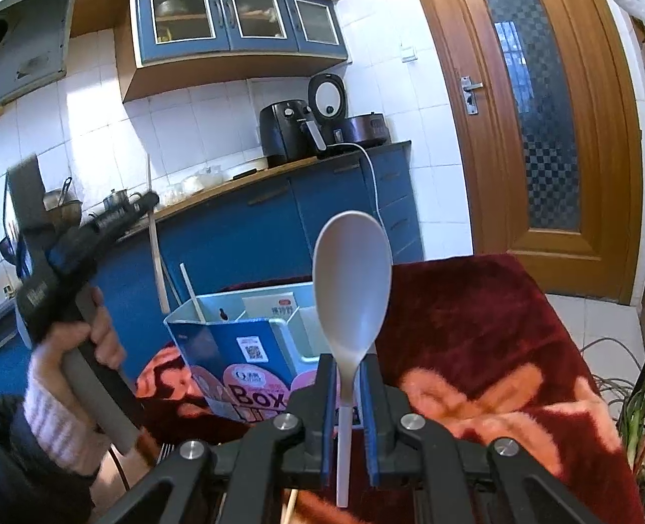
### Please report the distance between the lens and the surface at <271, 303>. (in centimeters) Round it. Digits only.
28

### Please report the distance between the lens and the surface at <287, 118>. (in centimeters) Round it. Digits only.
117

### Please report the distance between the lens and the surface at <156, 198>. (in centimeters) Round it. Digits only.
27

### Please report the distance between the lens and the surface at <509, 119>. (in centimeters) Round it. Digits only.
103

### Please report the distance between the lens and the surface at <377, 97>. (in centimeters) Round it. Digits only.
143

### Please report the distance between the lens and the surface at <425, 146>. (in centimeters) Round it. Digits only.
138

